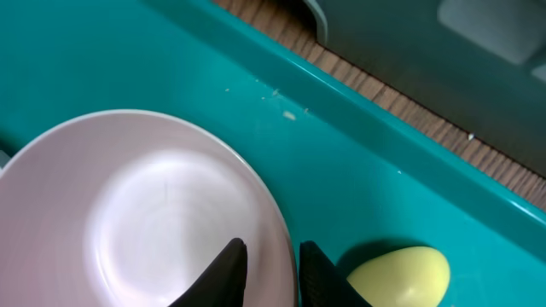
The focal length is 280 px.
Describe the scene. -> A pale, shiny bowl sits on a teal tray, with the dark tips of a gripper at its rim. A smooth yellow object lies on the tray near the gripper. Beyond the tray's edge there is a brown ribbed surface and part of a dark grey container.
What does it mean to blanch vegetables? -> Boil briefly, then cool in ice water
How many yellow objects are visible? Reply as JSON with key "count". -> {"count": 1}
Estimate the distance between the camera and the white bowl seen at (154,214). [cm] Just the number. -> 12.8
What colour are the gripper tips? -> Black
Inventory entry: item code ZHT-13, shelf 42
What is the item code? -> ZHT-13
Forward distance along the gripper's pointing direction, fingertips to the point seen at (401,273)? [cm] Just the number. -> 1.7
